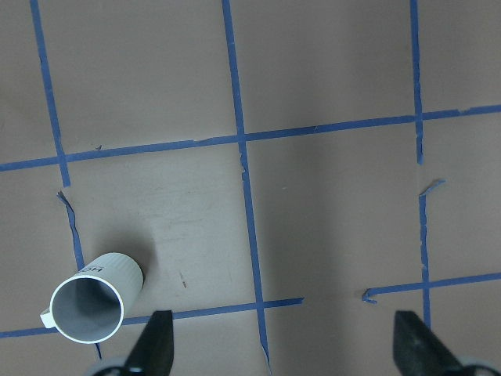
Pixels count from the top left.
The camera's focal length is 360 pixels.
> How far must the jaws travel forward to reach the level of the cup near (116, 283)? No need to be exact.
~246 mm
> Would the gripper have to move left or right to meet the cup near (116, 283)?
left
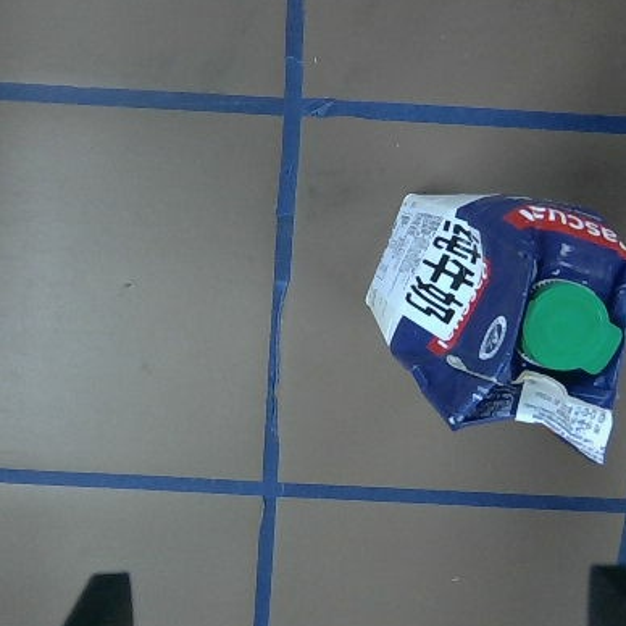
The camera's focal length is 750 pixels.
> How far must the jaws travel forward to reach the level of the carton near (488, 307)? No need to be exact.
~135 mm
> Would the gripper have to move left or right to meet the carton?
right
